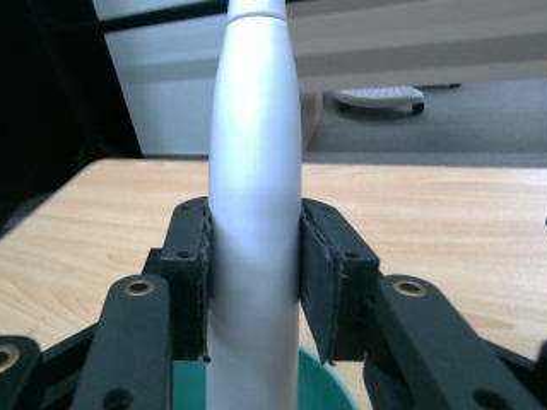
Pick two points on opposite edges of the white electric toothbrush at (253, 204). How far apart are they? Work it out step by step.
Real span ≈ 2.2 cm
Edges: (210, 204), (299, 205)
Span in pixels = √((299 − 210)² + (205 − 204)²) = 89 px
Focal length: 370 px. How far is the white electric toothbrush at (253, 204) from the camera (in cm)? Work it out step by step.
Distance = focal length × real span / span in pixels = 370 × 2.2 / 89 = 9.1 cm
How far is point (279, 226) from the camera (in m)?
0.090
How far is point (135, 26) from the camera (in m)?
1.165
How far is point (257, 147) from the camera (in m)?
0.089
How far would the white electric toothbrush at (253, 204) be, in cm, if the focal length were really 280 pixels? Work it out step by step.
Distance = focal length × real span / span in pixels = 280 × 2.2 / 89 = 6.9 cm
